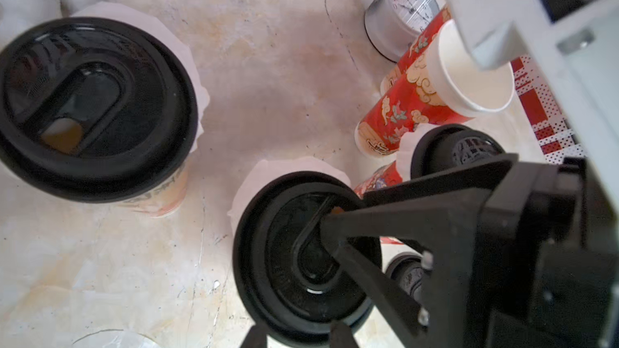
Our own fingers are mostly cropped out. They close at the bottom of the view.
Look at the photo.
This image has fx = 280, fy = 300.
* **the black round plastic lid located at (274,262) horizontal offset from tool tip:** 1 centimeter left
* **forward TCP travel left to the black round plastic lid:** 4 centimeters
